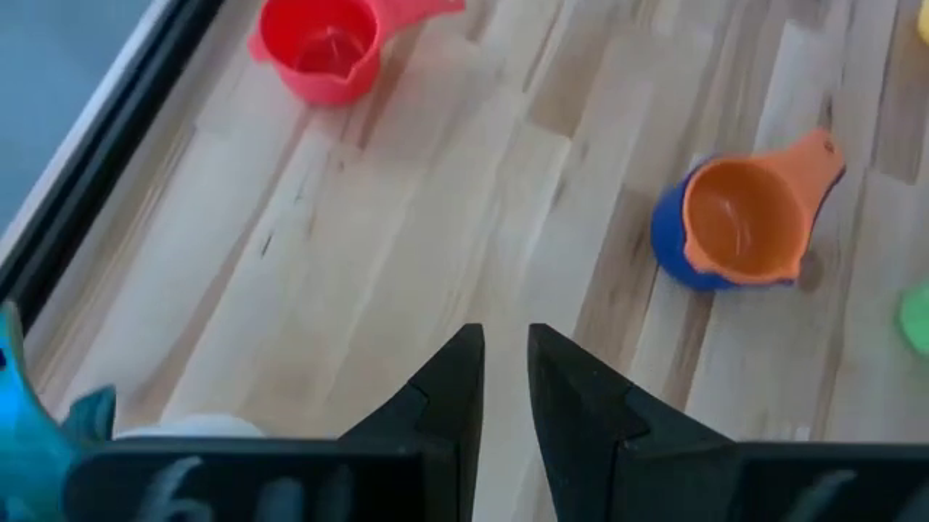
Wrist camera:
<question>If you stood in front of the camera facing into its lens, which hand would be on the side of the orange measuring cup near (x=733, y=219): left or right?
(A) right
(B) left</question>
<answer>(B)</answer>
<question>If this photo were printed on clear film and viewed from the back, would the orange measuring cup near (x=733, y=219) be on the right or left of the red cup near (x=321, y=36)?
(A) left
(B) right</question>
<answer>(A)</answer>
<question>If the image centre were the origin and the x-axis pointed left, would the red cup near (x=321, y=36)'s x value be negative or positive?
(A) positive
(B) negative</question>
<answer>(A)</answer>
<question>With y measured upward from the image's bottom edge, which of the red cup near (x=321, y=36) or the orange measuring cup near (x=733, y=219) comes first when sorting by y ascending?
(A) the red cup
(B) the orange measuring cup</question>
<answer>(B)</answer>
